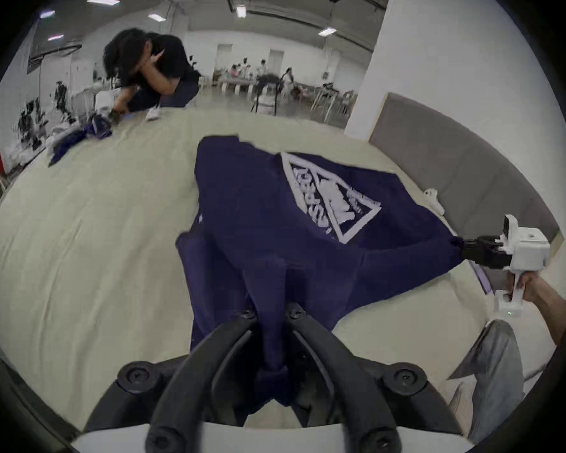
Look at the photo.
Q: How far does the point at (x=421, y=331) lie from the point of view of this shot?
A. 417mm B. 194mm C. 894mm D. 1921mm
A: B
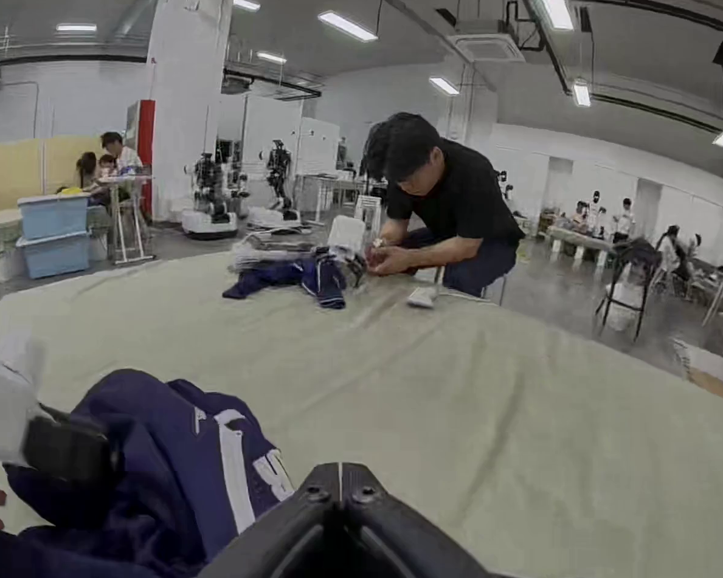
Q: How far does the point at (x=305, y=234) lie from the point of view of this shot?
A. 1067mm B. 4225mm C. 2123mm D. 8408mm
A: B
